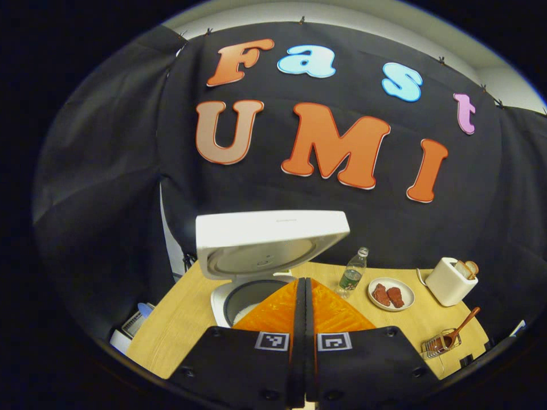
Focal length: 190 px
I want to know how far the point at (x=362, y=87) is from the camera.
47.5 cm
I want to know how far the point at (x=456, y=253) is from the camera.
54.7 cm
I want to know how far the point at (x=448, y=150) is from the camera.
45.6 cm
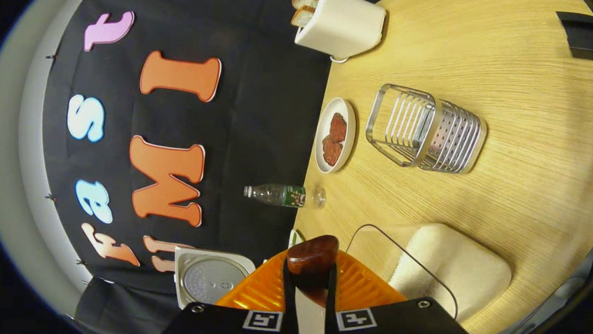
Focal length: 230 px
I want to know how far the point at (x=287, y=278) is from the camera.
10.1 cm
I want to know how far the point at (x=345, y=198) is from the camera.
52.1 cm
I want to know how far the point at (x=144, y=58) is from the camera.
58.3 cm
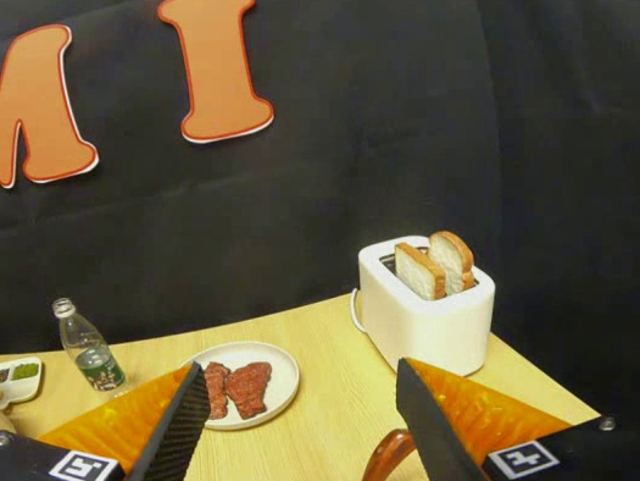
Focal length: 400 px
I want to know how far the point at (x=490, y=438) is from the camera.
9.0 cm
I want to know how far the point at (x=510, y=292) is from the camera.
86.4 cm
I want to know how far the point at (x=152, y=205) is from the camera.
66.0 cm
